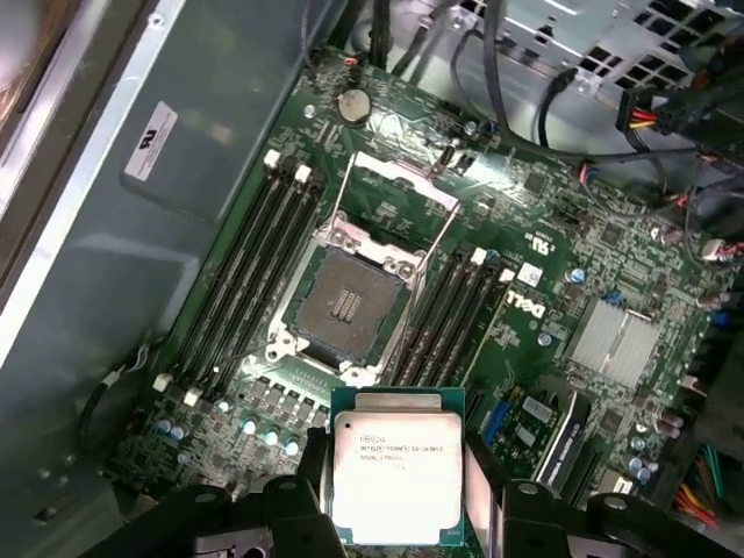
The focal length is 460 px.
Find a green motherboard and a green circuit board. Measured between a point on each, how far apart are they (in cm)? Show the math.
Green motherboard: pixel (526, 285), depth ≈ 28.7 cm
Green circuit board: pixel (526, 212), depth ≈ 28.7 cm
Difference in the image plane ≈ 4.6 cm
Depth difference = 28.7 − 28.7 = 0.0 cm
Total distance = √(difference in the image plane² + depth difference²) = √(4.6² + 0.0²) = 4.6 cm
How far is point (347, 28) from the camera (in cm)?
30.1
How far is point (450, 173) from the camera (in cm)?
28.6
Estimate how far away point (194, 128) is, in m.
0.200
